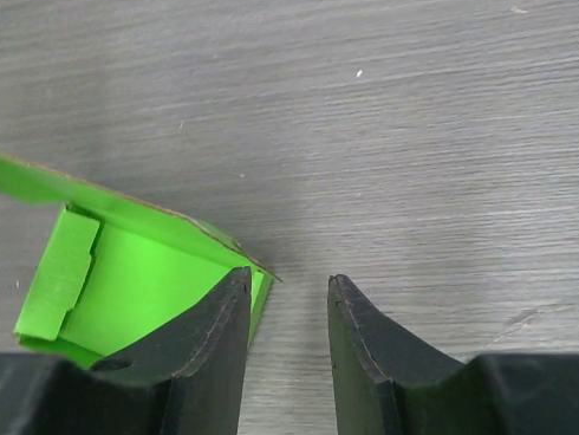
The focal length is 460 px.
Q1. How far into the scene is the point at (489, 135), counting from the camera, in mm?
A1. Roughly 249 millimeters.

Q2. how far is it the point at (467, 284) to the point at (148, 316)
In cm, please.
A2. Just about 17.8 centimeters.

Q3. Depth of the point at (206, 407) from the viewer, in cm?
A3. That's 7.7 centimeters.

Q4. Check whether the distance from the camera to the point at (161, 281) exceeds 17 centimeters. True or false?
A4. true

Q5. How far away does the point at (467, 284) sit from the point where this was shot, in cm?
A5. The camera is 23.6 centimeters from the point at (467, 284).

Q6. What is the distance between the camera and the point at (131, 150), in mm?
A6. About 294 millimeters.

